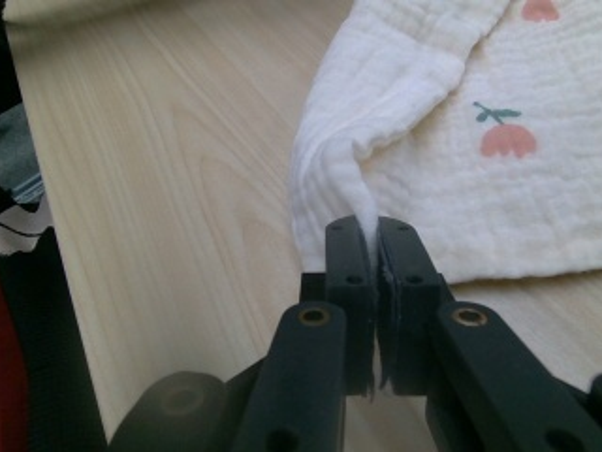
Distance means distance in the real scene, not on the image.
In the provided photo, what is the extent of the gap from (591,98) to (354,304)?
0.124 metres

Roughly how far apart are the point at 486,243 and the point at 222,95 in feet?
0.475

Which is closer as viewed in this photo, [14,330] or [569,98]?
[569,98]

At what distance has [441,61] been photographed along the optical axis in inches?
6.46

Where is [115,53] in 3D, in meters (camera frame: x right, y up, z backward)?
(-0.109, 0.102, -0.250)

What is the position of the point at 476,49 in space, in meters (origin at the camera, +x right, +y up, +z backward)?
(0.074, 0.074, -0.167)

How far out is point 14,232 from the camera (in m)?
0.308

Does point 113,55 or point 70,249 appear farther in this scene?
point 113,55

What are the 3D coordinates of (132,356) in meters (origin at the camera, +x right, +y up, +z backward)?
(-0.056, -0.044, -0.141)

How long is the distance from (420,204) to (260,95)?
10.3 cm

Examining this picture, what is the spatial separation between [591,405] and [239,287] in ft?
0.356

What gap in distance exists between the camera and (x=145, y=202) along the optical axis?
17.7 centimetres

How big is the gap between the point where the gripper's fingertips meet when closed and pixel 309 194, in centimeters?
3.0

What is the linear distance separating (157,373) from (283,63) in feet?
0.483

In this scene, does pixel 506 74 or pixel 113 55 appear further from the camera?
pixel 113 55

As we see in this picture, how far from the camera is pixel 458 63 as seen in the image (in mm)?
162

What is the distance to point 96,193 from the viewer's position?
7.44 inches

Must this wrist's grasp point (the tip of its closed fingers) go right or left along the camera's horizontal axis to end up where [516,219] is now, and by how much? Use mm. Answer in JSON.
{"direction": "right", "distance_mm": 42}

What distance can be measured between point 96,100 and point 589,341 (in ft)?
0.807

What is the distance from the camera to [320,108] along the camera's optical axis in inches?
6.47

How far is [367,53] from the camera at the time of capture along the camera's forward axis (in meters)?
0.175

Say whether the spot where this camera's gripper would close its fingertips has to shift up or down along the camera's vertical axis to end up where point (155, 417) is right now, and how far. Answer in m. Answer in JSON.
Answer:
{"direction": "down", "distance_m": 0.018}

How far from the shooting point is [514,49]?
162 mm

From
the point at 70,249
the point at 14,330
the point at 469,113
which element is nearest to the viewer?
the point at 469,113

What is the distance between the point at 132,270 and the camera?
0.160 meters

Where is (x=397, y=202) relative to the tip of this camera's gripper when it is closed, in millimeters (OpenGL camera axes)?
(13, 14, -13)

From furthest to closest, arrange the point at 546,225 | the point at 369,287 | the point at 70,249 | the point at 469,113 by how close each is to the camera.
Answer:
1. the point at 70,249
2. the point at 469,113
3. the point at 546,225
4. the point at 369,287
